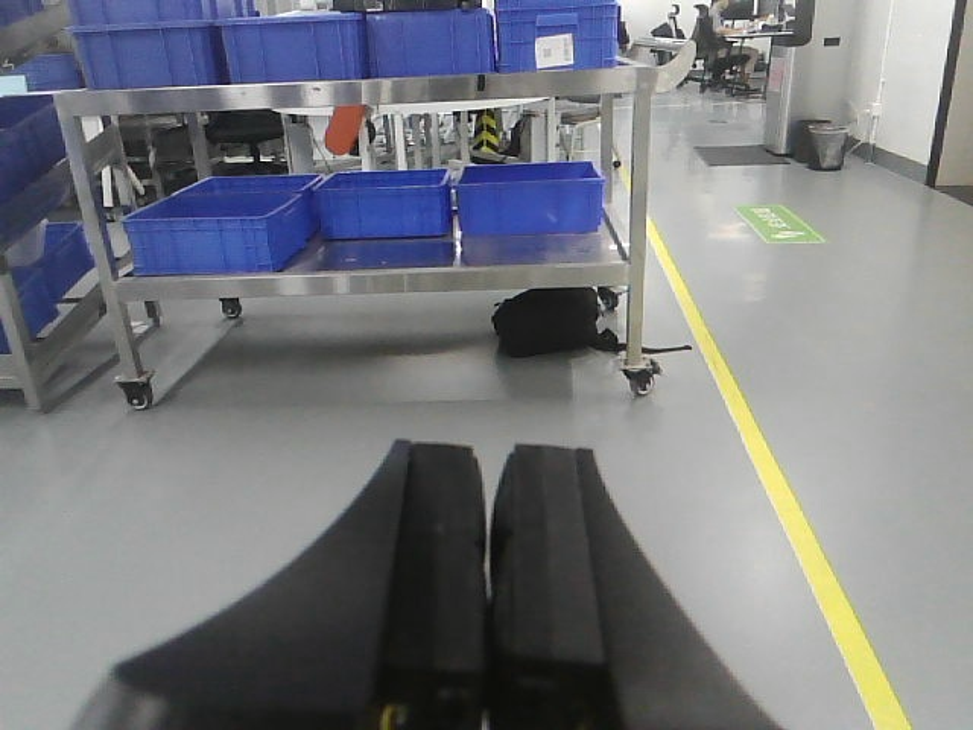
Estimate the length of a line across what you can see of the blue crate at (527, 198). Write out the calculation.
Real size ≈ 39.2 cm
Opposite edges: (458, 201), (603, 196)
Size in pixels = √((603 - 458)² + (201 - 196)²) = 145 px
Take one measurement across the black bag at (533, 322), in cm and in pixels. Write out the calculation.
Real size ≈ 32.6 cm
Opposite edges: (493, 325), (596, 319)
Size in pixels = √((596 - 493)² + (325 - 319)²) = 103 px
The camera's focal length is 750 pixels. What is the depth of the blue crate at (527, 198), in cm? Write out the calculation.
Depth = focal length · real size / size in pixels = 750 · 39.2 / 145 = 202.8 cm
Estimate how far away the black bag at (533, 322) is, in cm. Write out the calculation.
Depth = focal length · real size / size in pixels = 750 · 32.6 / 103 = 237.4 cm
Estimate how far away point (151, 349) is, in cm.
248.1
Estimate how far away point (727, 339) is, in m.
2.40
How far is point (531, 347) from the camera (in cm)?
222.9
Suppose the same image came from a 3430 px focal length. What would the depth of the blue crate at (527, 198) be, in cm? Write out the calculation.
Depth = focal length · real size / size in pixels = 3430 · 39.2 / 145 = 927.3 cm
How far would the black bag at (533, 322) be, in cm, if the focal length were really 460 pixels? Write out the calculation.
Depth = focal length · real size / size in pixels = 460 · 32.6 / 103 = 145.6 cm
